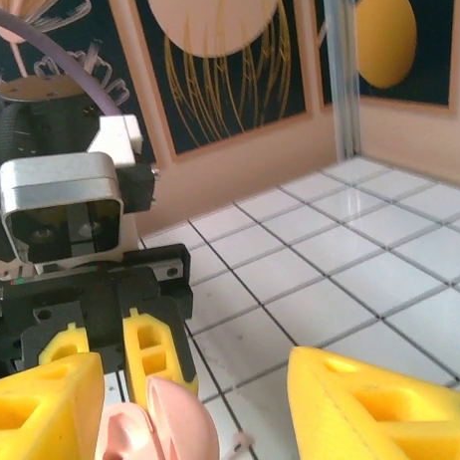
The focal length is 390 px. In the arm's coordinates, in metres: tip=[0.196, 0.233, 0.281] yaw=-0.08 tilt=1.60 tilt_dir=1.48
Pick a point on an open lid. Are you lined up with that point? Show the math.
Open lid: at (179, 420)
Going straight down, the gripper lands: below the image
Offset right in the image ≈ -0.011 m
Offset up in the image ≈ 0.016 m
Image right, in the arm's axes = (cos(yaw), sin(yaw)) = (cos(-0.08), sin(-0.08)) = (0.997, -0.080)
Image up, in the arm's axes = (-sin(yaw), cos(yaw)) = (0.080, 0.997)
Move = offset right × image right + offset up × image up = -0.011 × (0.997, -0.080) + 0.016 × (0.080, 0.997) = (-0.010, 0.017) m
Target = tip + move = (0.196, 0.233) + (-0.010, 0.017) = (0.186, 0.250) m
Distance to move = √((-0.010)² + 0.017²) = 0.01972 m
Lined up (within 0.02 m)? 0.01972 < 0.02, so yes
